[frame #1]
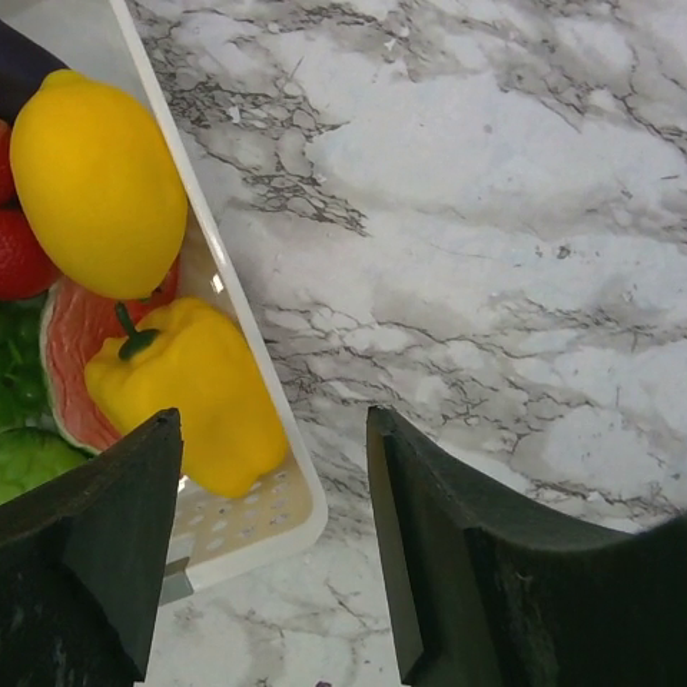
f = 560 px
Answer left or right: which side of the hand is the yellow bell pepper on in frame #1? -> left
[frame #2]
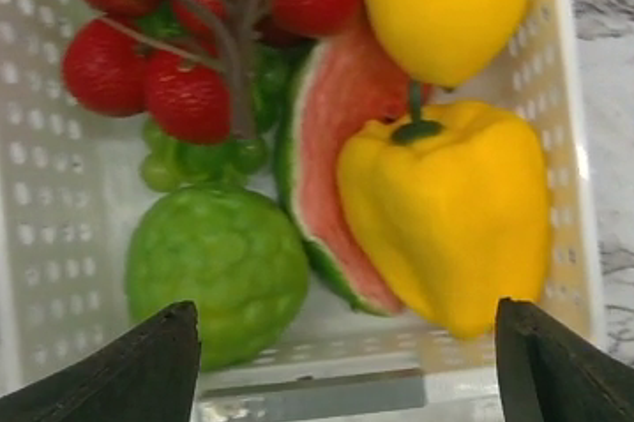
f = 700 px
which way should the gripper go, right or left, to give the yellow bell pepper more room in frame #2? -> left
